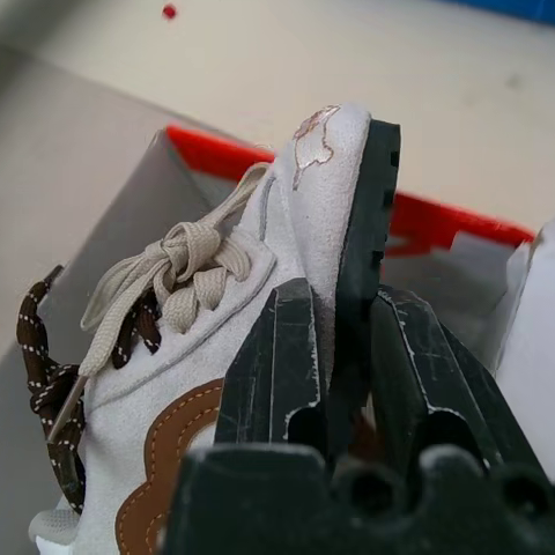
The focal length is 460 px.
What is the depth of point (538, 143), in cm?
25.0
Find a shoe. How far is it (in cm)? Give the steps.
Position in the image: (174, 311)
Opposite edges: (51, 460), (398, 130)
Size in the image = sqrt((398 - 51)^2 + (460 - 130)^2) = 479 px
Actual size: about 12.8 cm
Distance = focal length * actual size / size in the image = 460 * 12.8 / 479 = 12.3 cm
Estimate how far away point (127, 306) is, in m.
0.125
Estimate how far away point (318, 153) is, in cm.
11.7
